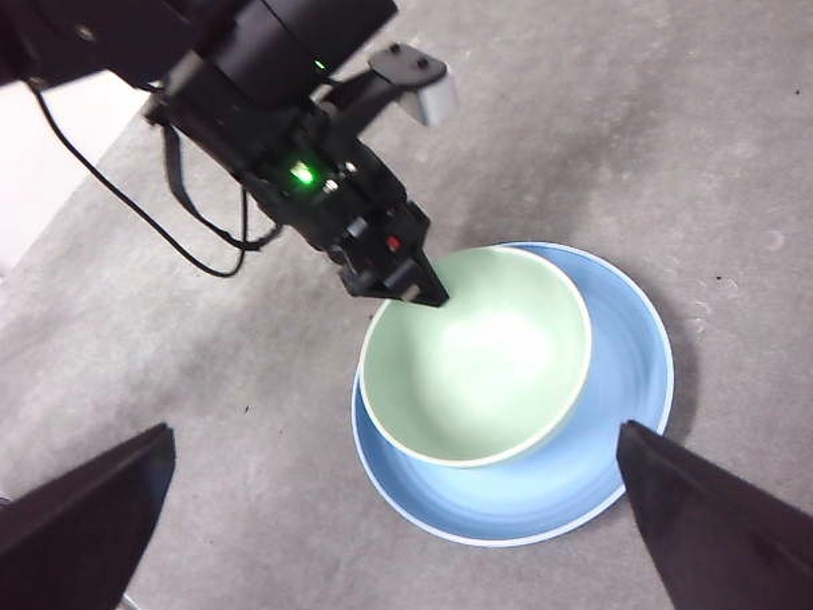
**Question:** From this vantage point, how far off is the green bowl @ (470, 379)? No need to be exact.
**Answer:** about 0.38 m

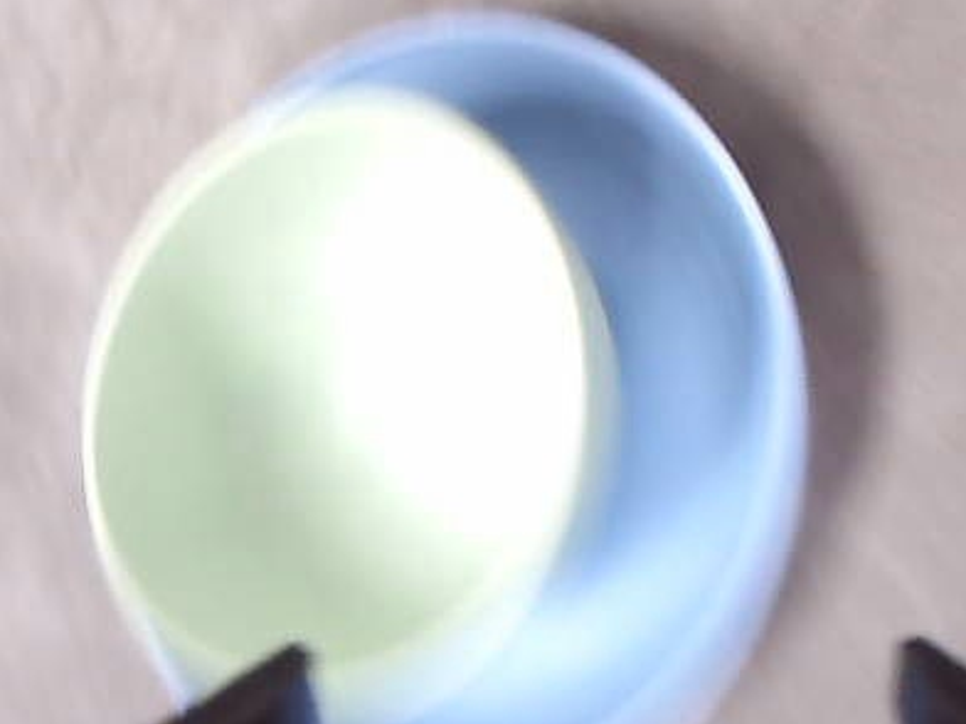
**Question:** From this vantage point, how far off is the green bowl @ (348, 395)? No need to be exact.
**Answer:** about 0.29 m

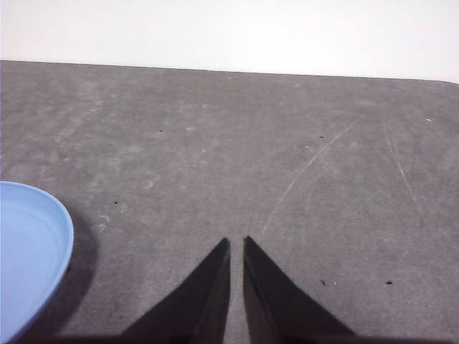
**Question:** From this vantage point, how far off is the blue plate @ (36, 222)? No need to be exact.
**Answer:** about 0.27 m

